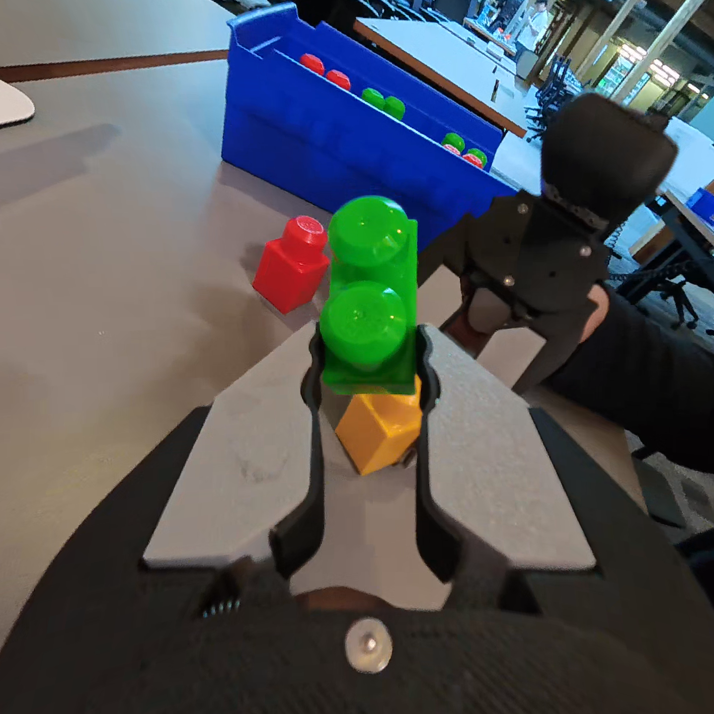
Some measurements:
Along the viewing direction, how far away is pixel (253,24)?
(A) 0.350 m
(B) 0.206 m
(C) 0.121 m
(A) 0.350 m

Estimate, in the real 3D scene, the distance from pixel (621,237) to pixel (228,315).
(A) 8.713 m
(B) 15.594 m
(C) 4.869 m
(C) 4.869 m

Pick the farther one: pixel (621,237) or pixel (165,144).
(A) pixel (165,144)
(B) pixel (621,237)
(B) pixel (621,237)

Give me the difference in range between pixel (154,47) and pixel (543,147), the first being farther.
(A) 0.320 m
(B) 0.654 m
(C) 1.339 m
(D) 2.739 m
(A) 0.320 m

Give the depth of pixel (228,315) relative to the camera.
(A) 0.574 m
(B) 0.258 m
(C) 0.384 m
(B) 0.258 m

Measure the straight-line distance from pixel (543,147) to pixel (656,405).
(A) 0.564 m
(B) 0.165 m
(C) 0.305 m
(C) 0.305 m

